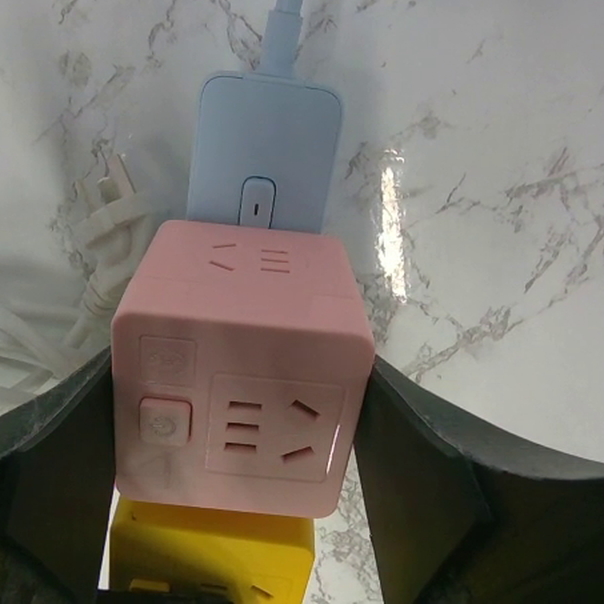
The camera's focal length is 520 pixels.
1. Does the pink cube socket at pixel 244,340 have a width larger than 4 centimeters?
Yes.
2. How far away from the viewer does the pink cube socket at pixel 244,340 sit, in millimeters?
114 millimeters.
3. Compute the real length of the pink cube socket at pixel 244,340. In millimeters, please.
80 millimeters.
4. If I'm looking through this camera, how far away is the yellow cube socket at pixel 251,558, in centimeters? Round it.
15 centimeters.
